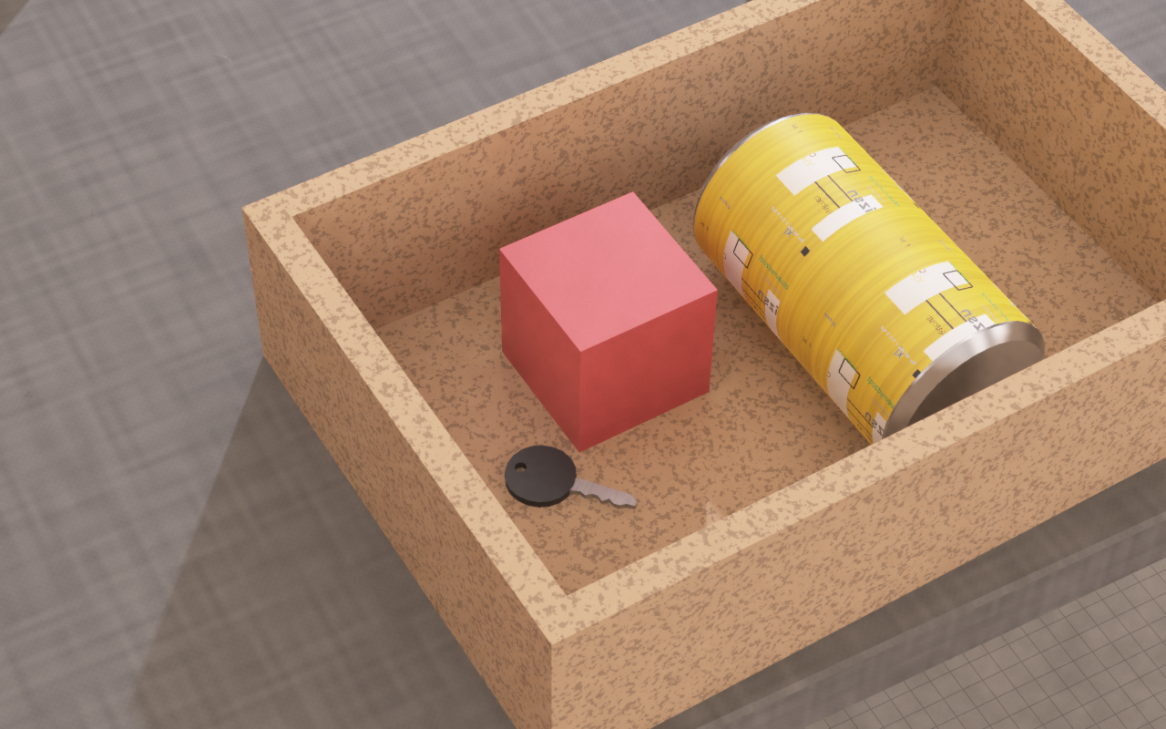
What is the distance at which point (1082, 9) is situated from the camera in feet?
3.089

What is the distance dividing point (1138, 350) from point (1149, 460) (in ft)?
0.245

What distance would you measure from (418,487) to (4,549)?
153mm

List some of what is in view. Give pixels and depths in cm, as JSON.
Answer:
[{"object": "key", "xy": [554, 480], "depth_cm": 77.4}, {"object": "cube", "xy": [607, 320], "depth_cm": 75.4}]

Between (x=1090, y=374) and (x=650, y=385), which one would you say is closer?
(x=1090, y=374)

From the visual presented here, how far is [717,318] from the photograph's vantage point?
2.711 ft

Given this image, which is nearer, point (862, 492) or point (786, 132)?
point (862, 492)

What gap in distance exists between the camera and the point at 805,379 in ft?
2.652

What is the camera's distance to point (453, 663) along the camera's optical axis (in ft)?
2.408

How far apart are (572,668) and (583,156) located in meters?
0.222

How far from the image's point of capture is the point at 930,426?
702mm

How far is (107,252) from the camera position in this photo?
84.8 centimetres

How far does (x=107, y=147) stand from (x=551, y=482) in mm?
238

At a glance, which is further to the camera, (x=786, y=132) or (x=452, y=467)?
(x=786, y=132)

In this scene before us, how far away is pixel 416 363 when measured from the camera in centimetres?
81.1

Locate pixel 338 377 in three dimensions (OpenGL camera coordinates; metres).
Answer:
(-0.078, -0.004, -0.738)

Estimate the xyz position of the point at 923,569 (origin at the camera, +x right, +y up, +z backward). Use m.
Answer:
(0.111, -0.067, -0.748)

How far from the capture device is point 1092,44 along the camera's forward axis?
81.6 centimetres
